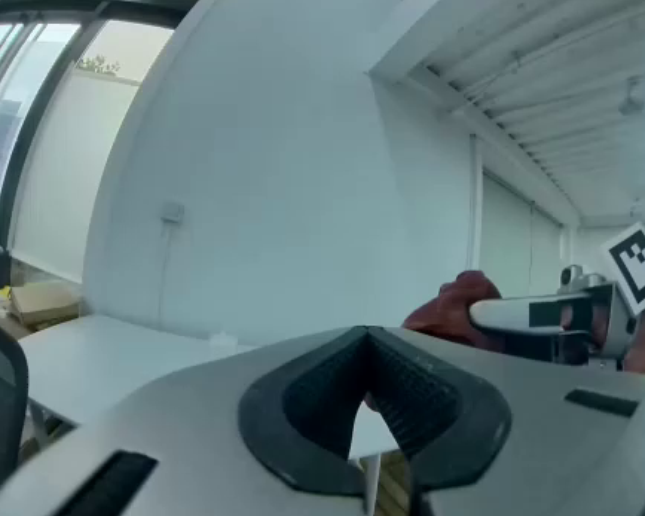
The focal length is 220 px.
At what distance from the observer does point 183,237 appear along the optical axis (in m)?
0.914

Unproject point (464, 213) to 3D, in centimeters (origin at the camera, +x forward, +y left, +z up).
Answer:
(147.7, -108.2, 32.0)

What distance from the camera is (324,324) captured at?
113.0cm

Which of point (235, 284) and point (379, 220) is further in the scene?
point (379, 220)

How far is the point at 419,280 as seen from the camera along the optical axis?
1.334 metres

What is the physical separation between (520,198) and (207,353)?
346.3cm

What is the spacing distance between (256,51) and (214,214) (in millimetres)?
905

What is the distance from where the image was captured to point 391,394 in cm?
9.5

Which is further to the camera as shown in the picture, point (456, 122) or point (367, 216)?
point (456, 122)

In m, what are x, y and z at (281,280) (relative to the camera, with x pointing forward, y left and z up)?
(1.052, 0.188, -0.104)

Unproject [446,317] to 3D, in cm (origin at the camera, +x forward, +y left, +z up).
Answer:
(16.5, -9.8, -5.1)

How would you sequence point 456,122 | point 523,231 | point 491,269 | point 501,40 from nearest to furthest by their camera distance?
point 501,40 → point 456,122 → point 491,269 → point 523,231

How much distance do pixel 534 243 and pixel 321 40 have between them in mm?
3558

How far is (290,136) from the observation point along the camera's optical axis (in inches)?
39.91

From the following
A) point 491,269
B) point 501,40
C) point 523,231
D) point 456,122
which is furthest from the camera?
point 523,231

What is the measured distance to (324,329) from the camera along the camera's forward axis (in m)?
1.129

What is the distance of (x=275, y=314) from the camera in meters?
1.049

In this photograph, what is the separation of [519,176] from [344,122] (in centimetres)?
231.7

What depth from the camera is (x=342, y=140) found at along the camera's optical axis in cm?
110.3

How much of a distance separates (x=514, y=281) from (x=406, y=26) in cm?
287.8

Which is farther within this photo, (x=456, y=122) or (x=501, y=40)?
(x=456, y=122)

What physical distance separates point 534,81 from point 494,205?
4.390ft

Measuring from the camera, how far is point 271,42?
0.911 meters
